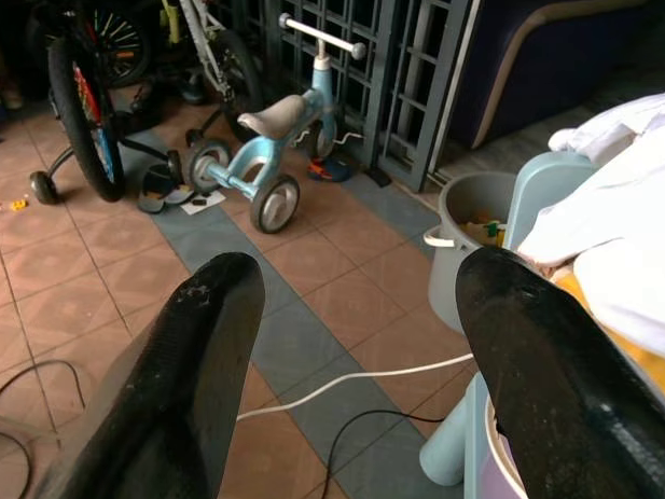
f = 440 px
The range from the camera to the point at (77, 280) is 109cm.
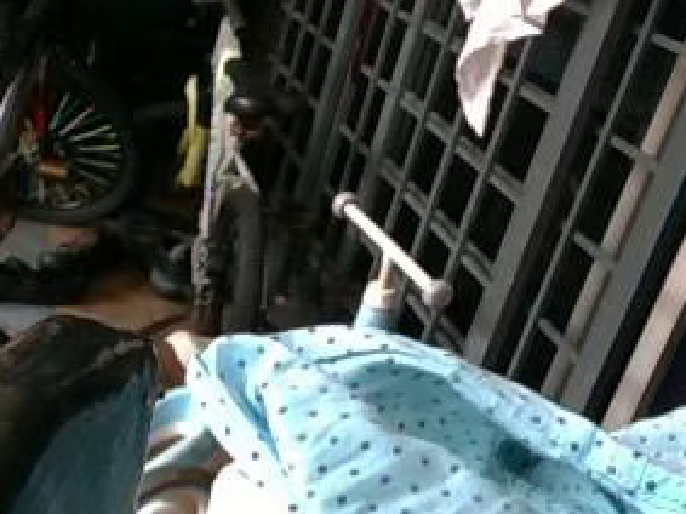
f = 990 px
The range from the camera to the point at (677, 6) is 118cm.
